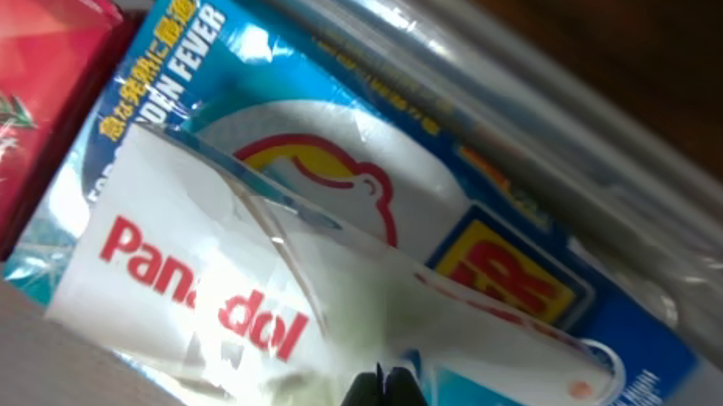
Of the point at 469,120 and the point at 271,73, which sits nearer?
the point at 271,73

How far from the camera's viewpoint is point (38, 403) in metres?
0.185

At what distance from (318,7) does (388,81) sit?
0.030m

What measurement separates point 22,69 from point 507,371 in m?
0.137

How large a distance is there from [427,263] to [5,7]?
11.8 cm

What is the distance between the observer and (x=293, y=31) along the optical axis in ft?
0.427

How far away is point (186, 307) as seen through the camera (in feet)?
0.391

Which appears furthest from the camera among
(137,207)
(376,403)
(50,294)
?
(50,294)

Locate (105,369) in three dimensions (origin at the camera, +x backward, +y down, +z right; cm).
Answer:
(-18.1, 6.0, -9.1)

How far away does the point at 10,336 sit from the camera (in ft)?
0.593

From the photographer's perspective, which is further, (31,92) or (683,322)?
(683,322)

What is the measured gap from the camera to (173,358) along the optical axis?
122 mm

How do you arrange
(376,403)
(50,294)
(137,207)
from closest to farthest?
(376,403) → (137,207) → (50,294)

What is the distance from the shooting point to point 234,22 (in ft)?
0.418

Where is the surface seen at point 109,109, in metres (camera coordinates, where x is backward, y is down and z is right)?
(-0.133, -0.024, -0.064)

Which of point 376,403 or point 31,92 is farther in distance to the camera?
point 31,92

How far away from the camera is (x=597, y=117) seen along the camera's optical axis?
15.3 centimetres

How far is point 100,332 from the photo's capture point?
0.125 m

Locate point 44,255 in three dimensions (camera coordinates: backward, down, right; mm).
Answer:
(-141, 15, -87)

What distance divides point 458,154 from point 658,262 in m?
0.082

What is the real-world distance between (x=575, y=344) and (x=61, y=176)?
14.1 cm

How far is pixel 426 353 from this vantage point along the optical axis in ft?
0.386

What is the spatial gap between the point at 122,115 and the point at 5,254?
5.2 centimetres
